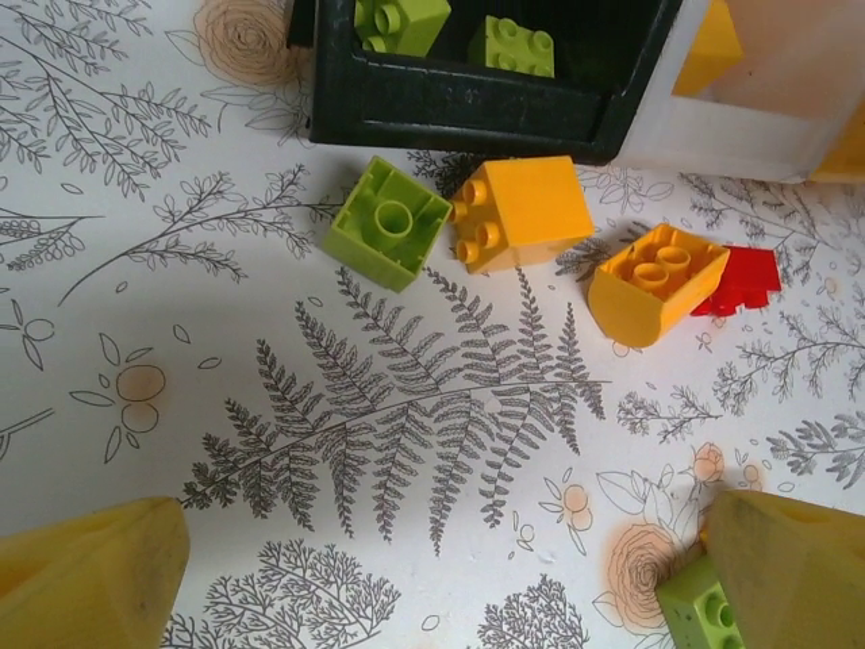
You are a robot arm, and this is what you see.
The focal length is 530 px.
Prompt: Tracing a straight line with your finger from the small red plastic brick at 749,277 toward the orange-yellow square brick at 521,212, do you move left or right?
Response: left

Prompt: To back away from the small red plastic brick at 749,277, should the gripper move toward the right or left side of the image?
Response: left

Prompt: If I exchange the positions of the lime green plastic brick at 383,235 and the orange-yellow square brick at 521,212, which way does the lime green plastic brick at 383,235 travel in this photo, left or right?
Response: right

